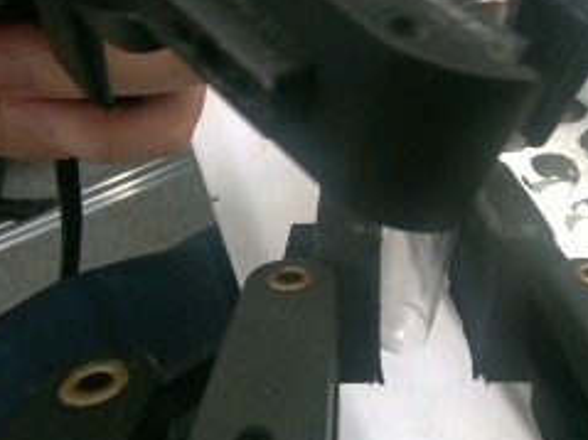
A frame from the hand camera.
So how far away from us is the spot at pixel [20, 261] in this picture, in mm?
1286 millimeters

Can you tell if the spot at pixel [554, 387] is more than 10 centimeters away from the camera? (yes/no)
no

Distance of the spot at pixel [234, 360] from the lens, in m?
0.061 meters

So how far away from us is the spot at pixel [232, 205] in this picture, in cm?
29.8 centimeters

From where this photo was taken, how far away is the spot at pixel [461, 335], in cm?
21.7 centimeters

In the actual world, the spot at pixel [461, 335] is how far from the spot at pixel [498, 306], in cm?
14.9 centimeters

